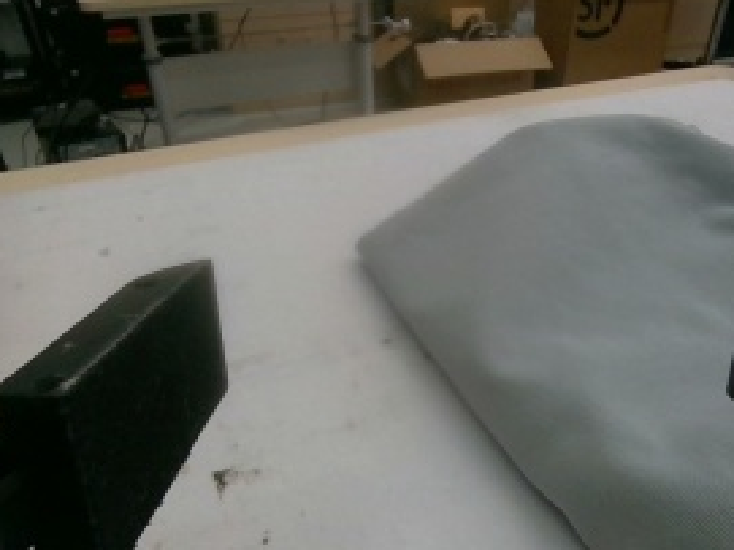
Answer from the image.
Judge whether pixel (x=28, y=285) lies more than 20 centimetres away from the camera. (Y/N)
Y

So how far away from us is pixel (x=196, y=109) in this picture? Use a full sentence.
Relative to the camera, pixel (x=196, y=109) sits at a depth of 169.5 centimetres.

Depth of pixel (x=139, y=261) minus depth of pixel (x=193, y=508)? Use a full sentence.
Behind pixel (x=193, y=508), at a greater camera distance, sits pixel (x=139, y=261), by 11.1 centimetres.

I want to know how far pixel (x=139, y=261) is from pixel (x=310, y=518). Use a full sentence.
From pixel (x=139, y=261) to pixel (x=310, y=518) it is 16.3 centimetres.

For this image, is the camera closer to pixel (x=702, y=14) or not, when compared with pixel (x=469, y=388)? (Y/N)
N

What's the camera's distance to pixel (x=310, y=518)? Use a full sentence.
Relative to the camera, pixel (x=310, y=518) sits at a depth of 16.1 centimetres.

